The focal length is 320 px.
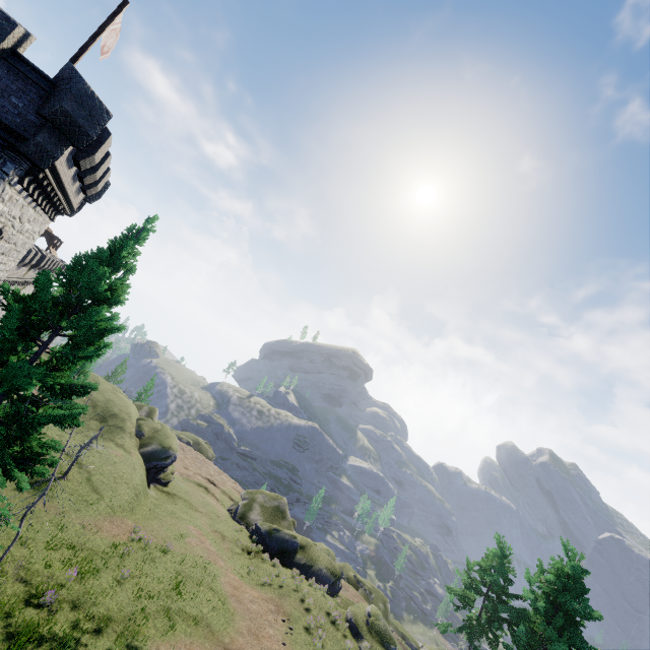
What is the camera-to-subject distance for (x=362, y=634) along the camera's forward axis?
24.4 meters

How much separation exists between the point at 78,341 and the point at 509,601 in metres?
30.3

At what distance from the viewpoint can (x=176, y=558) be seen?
24.2 metres

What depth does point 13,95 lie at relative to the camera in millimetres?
10414

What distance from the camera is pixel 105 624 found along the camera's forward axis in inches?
599

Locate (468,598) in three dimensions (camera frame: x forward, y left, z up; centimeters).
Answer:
(2333, -1032, -1965)

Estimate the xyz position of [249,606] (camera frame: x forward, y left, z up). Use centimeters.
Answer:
(2339, 545, -2028)

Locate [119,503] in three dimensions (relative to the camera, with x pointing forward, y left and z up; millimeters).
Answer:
(26609, 16839, -14594)

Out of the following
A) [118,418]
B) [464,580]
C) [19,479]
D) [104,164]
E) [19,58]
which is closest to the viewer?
[19,479]

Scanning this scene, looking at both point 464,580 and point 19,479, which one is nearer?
point 19,479

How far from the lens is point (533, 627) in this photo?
2006cm

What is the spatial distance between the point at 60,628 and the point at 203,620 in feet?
27.4

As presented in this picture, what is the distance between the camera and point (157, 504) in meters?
33.8

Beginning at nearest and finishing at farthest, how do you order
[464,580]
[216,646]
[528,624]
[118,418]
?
[216,646]
[528,624]
[464,580]
[118,418]

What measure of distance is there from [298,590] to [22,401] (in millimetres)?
27650

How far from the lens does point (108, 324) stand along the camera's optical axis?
411 inches

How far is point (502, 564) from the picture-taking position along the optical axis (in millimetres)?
22641

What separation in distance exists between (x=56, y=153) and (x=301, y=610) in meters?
32.1

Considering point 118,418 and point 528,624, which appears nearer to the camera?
point 528,624

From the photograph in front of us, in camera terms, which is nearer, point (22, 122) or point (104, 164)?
point (22, 122)

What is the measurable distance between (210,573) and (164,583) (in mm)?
5632

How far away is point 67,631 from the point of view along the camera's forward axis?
45.3 feet

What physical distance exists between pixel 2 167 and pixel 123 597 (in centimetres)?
2085
